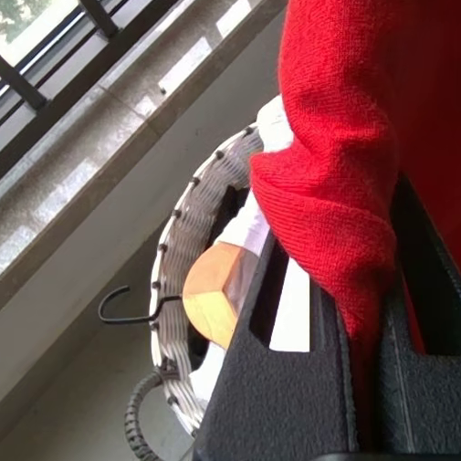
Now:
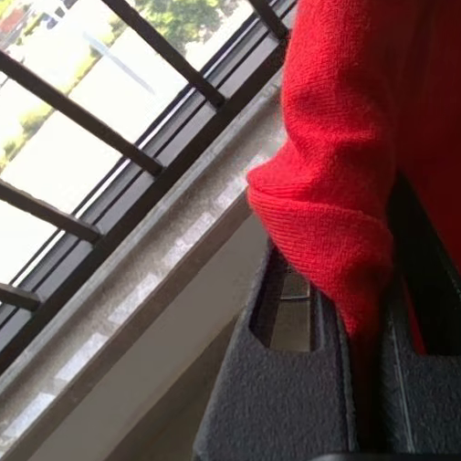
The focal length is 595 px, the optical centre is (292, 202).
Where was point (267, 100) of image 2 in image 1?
[93, 103]
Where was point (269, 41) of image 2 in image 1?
[97, 39]
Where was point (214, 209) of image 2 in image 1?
[33, 223]
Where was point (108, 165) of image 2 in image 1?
out of view
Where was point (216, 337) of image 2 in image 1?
[35, 363]
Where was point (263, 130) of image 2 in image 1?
[91, 135]
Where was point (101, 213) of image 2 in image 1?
out of view
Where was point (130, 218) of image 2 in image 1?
out of view
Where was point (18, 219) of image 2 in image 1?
out of view
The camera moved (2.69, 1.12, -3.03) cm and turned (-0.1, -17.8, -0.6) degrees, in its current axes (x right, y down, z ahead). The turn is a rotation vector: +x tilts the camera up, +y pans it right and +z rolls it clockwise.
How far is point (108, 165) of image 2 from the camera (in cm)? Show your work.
Match in image 1: out of view, so can't triangulate
Depth by eye ~ 84.4 cm
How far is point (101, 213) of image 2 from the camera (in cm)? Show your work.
Match in image 1: out of view, so can't triangulate
Depth by eye ~ 84.8 cm
